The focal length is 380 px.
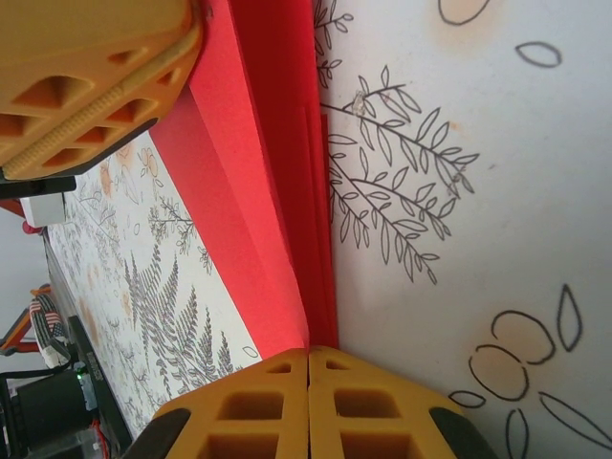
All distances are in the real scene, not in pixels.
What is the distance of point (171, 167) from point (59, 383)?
351 millimetres

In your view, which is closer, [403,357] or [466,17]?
[466,17]

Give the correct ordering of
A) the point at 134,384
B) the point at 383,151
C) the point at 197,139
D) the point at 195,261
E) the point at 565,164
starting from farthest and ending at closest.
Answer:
the point at 134,384 → the point at 195,261 → the point at 197,139 → the point at 383,151 → the point at 565,164

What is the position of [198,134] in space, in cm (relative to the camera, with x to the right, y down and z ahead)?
(-3.2, -2.8, 11.1)

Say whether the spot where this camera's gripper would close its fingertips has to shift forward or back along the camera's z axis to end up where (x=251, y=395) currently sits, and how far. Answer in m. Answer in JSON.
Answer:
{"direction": "back", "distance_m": 0.021}

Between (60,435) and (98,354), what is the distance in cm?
7.7

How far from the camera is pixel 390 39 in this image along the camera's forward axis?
66 millimetres

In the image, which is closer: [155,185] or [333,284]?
[333,284]

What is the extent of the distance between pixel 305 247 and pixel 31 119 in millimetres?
61

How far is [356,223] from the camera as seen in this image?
0.261 ft

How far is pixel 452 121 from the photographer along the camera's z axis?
6.0cm

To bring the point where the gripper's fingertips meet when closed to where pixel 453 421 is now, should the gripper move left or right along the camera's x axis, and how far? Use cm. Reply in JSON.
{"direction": "right", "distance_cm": 2.3}

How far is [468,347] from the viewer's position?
65 millimetres

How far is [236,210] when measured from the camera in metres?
0.107

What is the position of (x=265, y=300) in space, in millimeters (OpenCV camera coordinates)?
(-12, 21, 108)

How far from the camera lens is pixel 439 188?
6.4cm

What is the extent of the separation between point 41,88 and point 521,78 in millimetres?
80

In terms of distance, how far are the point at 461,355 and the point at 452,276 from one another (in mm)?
14

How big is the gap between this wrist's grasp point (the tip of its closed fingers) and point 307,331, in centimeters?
1.3

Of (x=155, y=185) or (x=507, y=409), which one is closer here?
(x=507, y=409)

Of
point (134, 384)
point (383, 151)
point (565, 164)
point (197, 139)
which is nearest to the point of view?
point (565, 164)

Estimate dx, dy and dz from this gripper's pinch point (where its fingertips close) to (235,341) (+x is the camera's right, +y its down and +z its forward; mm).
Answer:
(-26, 6, 39)

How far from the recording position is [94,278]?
318mm

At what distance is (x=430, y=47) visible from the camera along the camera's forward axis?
0.060 meters

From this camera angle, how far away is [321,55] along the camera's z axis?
7.8cm

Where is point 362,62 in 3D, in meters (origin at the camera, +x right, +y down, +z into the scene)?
(0.011, -0.031, 0.071)

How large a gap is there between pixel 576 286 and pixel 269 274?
0.206ft
